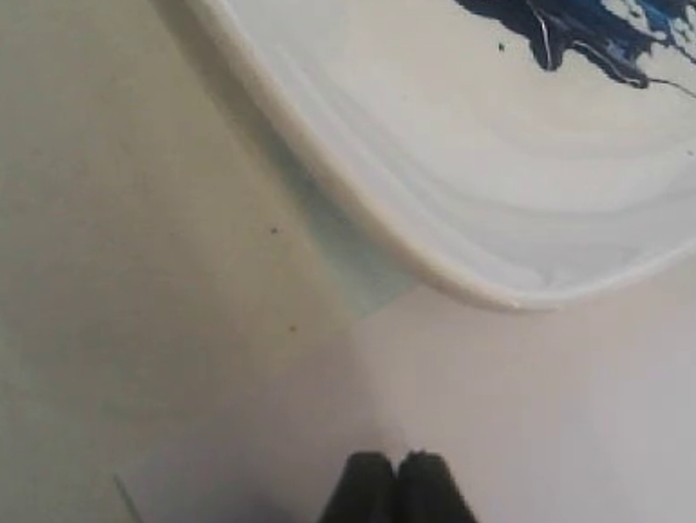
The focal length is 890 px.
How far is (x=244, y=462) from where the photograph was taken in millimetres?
120

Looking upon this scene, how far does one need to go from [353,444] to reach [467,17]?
0.236 ft

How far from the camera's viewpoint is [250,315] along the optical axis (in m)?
0.13

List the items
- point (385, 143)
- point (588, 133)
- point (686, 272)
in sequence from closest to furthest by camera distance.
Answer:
point (385, 143) → point (588, 133) → point (686, 272)

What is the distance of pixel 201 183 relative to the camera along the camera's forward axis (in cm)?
13.0

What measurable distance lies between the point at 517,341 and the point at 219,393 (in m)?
0.06

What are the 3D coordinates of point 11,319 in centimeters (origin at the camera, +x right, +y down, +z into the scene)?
(-4.0, 0.7, 10.9)

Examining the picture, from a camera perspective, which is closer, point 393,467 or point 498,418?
point 393,467

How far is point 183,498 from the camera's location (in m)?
0.11

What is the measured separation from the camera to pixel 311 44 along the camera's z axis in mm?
126

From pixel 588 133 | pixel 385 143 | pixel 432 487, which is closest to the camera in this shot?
pixel 432 487

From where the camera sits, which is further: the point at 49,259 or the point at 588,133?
the point at 588,133

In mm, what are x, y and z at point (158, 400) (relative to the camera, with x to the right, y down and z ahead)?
(-24, 18, 116)

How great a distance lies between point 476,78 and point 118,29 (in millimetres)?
56

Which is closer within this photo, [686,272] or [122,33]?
[122,33]

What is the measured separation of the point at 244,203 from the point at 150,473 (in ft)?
0.14

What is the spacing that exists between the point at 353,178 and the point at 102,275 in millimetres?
35

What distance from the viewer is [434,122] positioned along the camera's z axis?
135 mm

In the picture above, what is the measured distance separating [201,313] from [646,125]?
0.10 meters

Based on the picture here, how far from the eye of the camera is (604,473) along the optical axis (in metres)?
0.16

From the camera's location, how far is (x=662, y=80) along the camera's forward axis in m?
0.18

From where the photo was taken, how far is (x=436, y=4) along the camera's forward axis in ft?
0.47

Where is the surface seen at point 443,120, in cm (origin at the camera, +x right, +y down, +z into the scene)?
(1.5, -2.2, 13.7)
